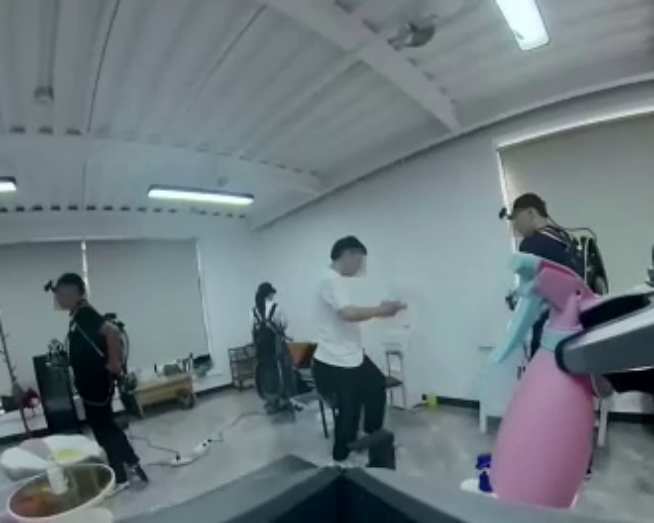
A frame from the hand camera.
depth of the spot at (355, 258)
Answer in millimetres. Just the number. 1988
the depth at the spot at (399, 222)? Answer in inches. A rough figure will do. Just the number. 128
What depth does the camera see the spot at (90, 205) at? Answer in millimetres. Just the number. 3335
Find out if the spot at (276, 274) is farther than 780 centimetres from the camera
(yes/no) no
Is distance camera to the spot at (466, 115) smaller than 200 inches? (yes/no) yes
